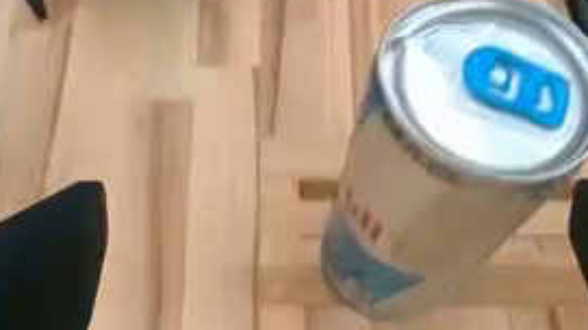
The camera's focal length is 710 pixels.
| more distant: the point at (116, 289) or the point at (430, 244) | point at (116, 289) |
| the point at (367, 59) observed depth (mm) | 521 |
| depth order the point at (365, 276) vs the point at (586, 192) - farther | point at (365, 276) |
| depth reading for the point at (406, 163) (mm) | 162 |
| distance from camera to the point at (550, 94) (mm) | 159 |
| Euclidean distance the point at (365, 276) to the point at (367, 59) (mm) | 314 |
